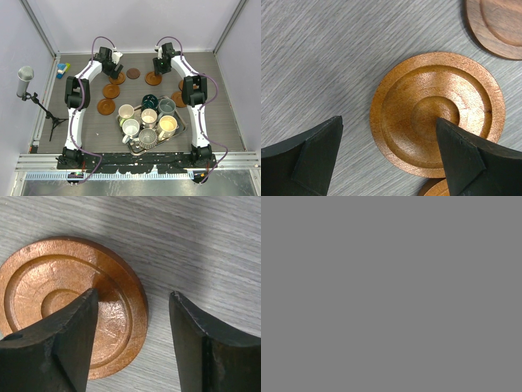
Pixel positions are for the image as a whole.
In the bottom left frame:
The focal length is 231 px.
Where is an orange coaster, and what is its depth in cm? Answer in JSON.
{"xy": [32, 285], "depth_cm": 15.2}
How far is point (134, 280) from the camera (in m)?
0.143
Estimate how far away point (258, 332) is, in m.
0.156
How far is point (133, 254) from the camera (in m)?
0.147
